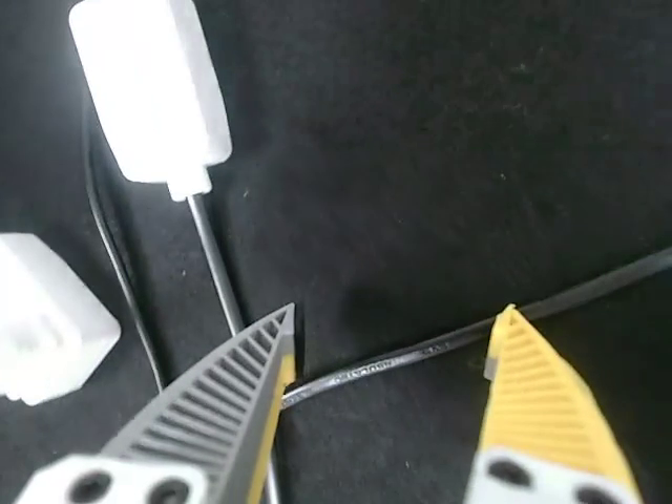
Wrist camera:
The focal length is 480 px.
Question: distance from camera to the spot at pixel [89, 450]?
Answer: It's about 15.6 centimetres away.

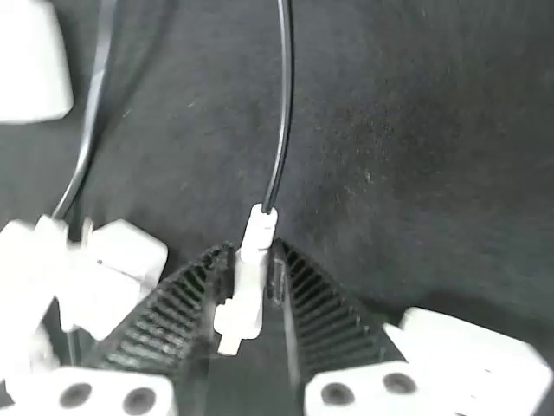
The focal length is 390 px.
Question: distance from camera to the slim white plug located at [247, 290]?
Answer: It's about 13.1 centimetres away.

